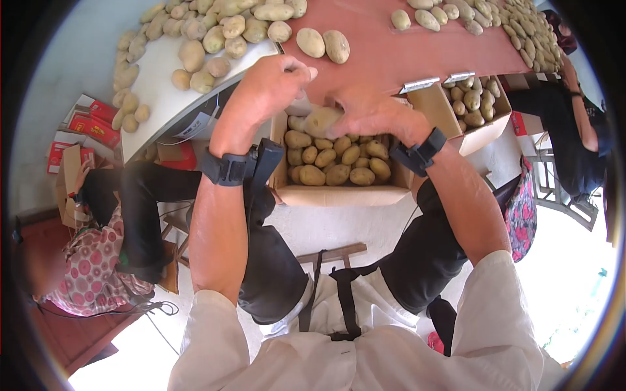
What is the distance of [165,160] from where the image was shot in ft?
1.89

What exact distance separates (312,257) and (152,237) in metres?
0.63

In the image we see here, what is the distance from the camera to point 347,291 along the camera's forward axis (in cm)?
39.2

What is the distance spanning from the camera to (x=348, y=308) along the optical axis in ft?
1.17

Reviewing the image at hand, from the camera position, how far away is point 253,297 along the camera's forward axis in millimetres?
337

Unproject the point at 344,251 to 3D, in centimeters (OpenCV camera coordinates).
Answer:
(12.7, 22.0, 79.4)

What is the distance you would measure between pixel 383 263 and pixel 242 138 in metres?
0.40

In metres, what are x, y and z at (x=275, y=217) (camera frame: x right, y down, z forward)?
(-0.159, 0.082, 0.819)

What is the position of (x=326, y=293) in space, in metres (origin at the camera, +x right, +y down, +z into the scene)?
(0.029, 0.223, 0.428)

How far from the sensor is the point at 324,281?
1.481 ft

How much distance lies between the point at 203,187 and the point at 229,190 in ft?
0.10

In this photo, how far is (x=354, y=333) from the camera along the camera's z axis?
317 mm

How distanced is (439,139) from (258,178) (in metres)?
0.23

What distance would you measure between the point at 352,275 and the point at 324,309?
0.11m

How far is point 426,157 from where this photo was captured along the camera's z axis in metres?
0.23

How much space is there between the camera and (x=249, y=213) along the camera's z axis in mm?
281

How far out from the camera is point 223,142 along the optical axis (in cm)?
17.7
